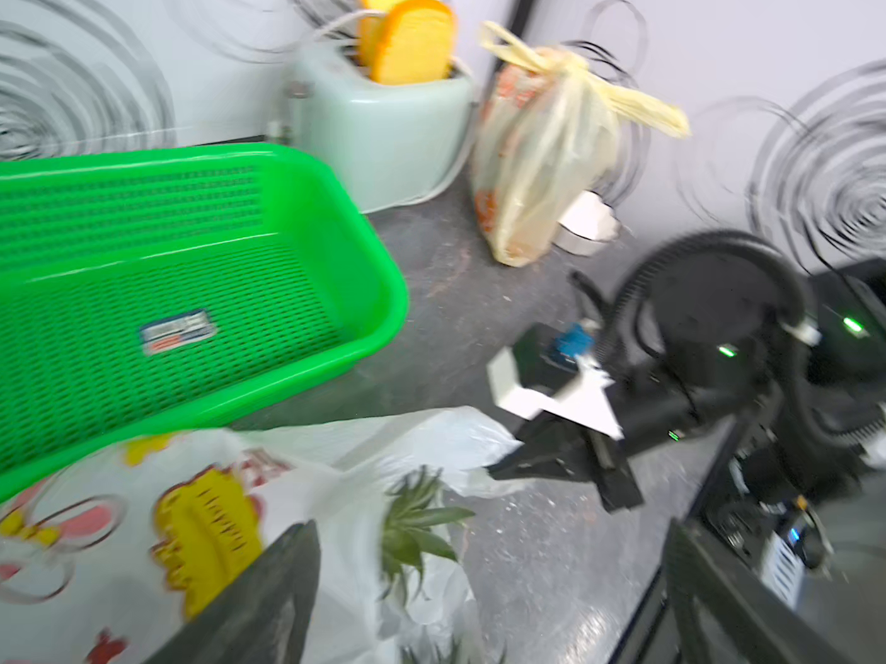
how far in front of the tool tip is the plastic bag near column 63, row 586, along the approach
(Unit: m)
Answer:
0.050 m
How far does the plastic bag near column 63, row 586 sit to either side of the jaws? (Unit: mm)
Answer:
Left by 189 mm
